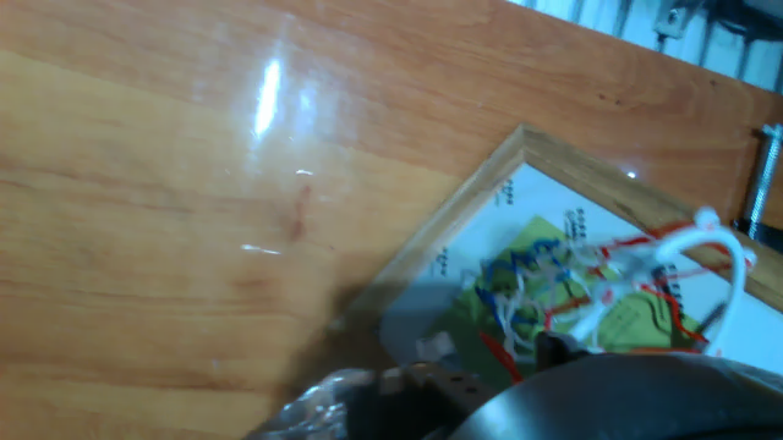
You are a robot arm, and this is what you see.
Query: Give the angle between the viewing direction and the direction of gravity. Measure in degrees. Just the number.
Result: 9
